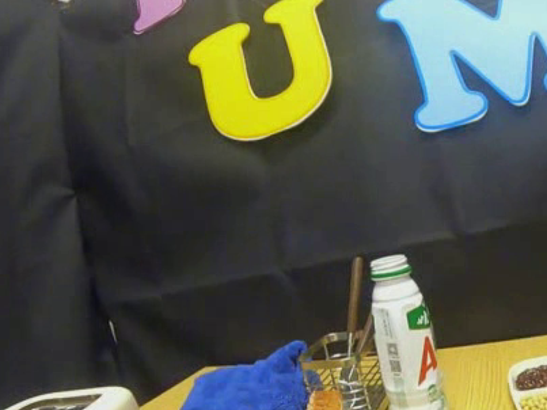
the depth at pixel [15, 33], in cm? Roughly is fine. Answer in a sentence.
It's 105 centimetres away.
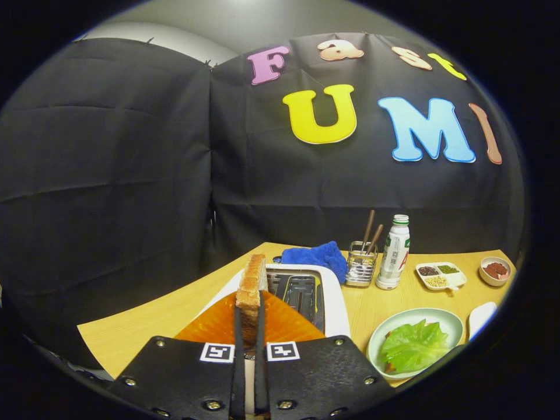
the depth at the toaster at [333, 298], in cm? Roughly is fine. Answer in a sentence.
It's 15 centimetres away.
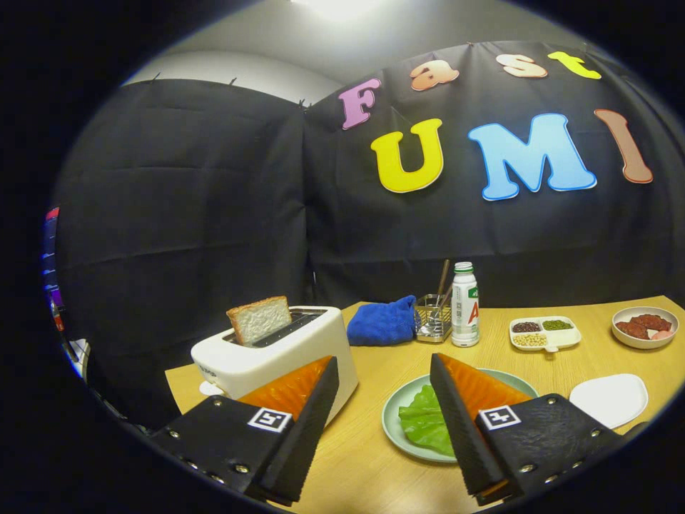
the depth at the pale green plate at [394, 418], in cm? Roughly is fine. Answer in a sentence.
It's 24 centimetres away.
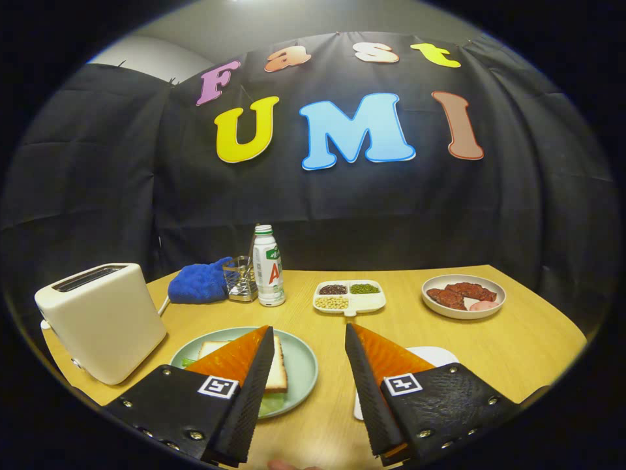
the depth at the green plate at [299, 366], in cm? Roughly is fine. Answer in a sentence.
It's 25 centimetres away.
